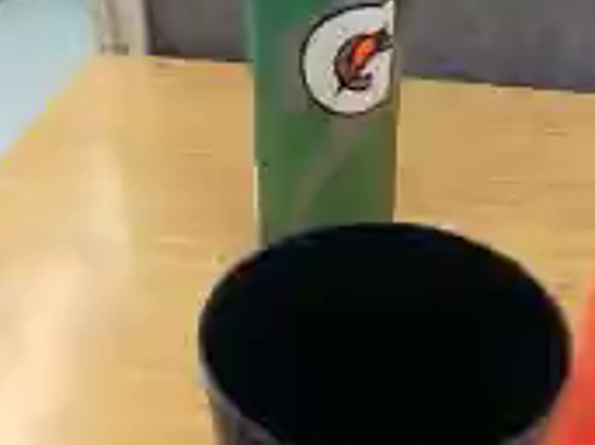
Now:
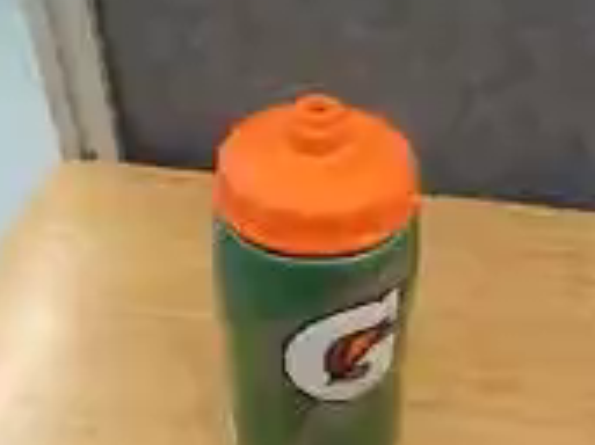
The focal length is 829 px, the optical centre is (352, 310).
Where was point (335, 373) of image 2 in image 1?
[344, 81]
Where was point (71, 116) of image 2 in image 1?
[106, 12]
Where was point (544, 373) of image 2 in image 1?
[522, 191]
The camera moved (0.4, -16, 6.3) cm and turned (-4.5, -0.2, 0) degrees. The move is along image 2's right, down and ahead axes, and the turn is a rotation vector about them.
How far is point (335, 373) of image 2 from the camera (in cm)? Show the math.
In image 1: (344, 81)
Lens distortion: small
Corrected for the turn = (344, 81) rotated by (4.5, 0.2, 0) degrees = (347, 9)
Disparity in y = 9 − 373 = -364 px
Pixels from centre = 9 − 310 = -301 px
Depth = (focal length × move down − pixels from centre × move ahead) / disparity = (829 × (-16) − (-301) × 6.3) / (-364) = (-13264 − (-1896.3)) / (-364) = -11367.7 / (-364) = 31.2 cm
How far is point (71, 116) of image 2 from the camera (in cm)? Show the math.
In image 1: (106, 12)
Lens distortion: small
Corrected for the turn = (106, 12) rotated by (4.5, 0.2, 0) degrees = (101, -63)
Disparity in y = -63 − 116 = -179 px
Pixels from centre = -63 − 310 = -373 px
Depth = (focal length × move down − pixels from centre × move ahead) / disparity = (829 × (-16) − (-373) × 6.3) / (-179) = (-13264 − (-2349.9)) / (-179) = -10914.1 / (-179) = 61.0 cm
